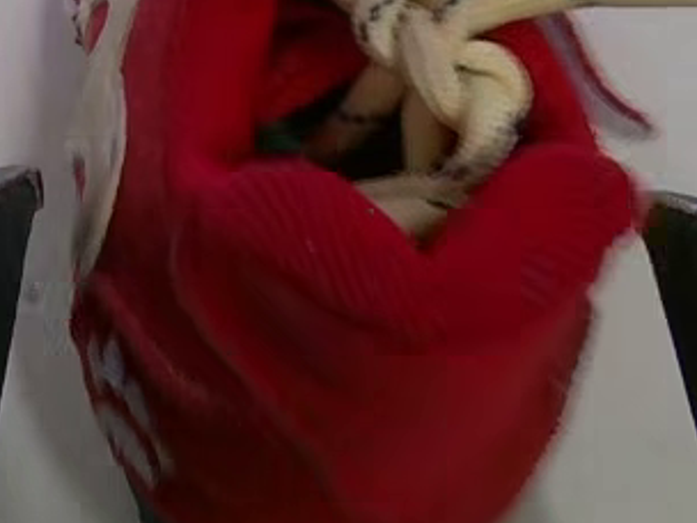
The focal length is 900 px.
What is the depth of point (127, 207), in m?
0.09
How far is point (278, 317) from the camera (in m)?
0.07
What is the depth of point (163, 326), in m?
0.09
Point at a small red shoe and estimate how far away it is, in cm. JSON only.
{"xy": [356, 207], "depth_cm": 7.5}
